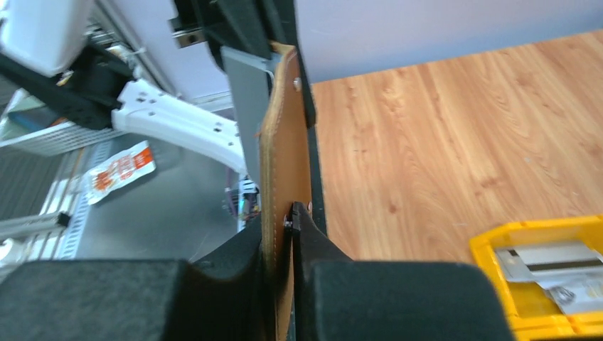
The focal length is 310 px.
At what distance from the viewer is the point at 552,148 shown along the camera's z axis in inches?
20.62

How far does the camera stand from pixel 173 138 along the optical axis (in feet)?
1.379

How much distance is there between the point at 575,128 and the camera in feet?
1.753

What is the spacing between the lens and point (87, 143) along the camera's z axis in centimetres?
74.9

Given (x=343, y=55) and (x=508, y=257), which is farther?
(x=343, y=55)

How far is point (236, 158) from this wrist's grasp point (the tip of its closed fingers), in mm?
299

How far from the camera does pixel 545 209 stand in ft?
1.545

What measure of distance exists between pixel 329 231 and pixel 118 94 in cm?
37.3

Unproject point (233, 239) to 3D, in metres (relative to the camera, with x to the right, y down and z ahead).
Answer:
(-0.020, 0.022, 0.095)

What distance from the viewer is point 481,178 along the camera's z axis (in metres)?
0.518

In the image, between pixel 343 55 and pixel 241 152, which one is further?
pixel 343 55

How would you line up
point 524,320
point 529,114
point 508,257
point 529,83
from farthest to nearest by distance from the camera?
1. point 529,83
2. point 529,114
3. point 508,257
4. point 524,320

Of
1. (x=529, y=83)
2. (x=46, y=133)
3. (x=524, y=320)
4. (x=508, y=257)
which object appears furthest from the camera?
(x=46, y=133)

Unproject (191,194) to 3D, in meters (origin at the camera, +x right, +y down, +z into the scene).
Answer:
(-0.215, 0.051, 0.615)

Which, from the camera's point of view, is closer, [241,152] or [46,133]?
[241,152]

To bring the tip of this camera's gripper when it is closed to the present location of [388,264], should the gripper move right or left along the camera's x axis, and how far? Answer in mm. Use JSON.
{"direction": "right", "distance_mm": 16}

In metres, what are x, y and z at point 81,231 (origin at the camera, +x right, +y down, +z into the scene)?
(-0.445, 0.128, 0.620)

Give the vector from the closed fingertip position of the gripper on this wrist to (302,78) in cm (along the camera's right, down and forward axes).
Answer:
(0.8, -6.5, 0.6)

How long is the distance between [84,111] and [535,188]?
2.178ft

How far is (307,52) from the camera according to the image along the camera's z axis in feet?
2.239

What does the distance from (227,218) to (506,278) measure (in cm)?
44.7

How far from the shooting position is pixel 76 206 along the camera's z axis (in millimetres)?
658

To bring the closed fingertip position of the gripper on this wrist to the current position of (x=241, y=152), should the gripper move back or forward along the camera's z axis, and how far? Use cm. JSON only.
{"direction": "forward", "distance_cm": 27.8}

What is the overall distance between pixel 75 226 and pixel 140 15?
1.464 feet

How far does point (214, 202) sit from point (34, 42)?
363mm

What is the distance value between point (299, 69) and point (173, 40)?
58.9 cm

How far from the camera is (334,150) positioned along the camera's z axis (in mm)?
609
